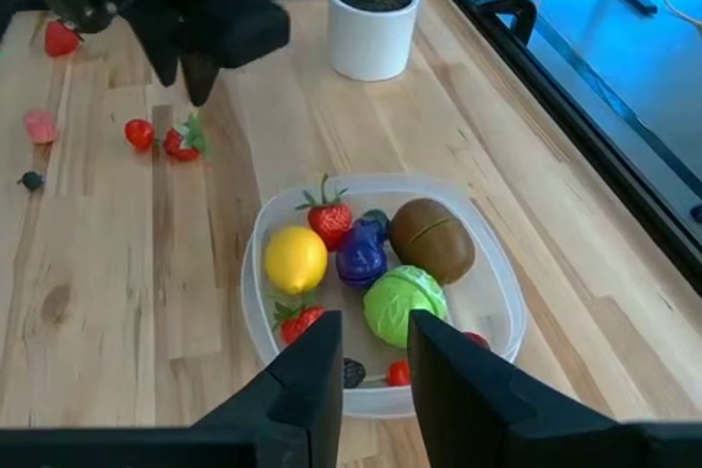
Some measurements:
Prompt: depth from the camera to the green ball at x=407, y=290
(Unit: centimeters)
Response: The distance from the camera to the green ball at x=407, y=290 is 29.6 centimeters.

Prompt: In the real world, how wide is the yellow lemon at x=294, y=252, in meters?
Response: The estimated width of the yellow lemon at x=294, y=252 is 0.041 meters.

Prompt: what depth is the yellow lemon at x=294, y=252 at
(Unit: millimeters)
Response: The yellow lemon at x=294, y=252 has a depth from the camera of 312 millimeters.

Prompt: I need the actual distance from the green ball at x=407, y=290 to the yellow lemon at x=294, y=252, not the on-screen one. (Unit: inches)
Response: From the green ball at x=407, y=290 to the yellow lemon at x=294, y=252 it is 3.1 inches.

